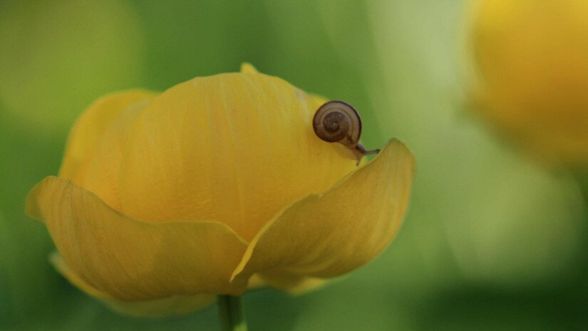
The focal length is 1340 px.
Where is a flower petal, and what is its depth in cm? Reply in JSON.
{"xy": [227, 153], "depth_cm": 12.7}
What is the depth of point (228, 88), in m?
0.132
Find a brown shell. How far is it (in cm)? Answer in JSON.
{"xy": [338, 123], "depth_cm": 13.0}
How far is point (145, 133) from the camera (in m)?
0.130
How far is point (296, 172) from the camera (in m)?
0.130
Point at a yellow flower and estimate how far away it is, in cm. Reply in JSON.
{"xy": [212, 196], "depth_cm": 12.8}
